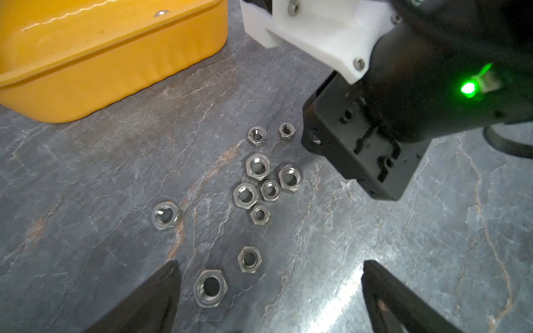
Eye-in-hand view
To reach the nut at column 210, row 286, does the yellow storage box at column 84, row 52 need to go left or right, judging by the image?
A: left B: right

B

Vertically in the frame, which direction is the yellow storage box at column 84, row 52 from the nut: down or up?
A: up B: down

A

Would moving the gripper ahead by 2 cm carry its fingertips past the nut?
A: Yes B: No

B

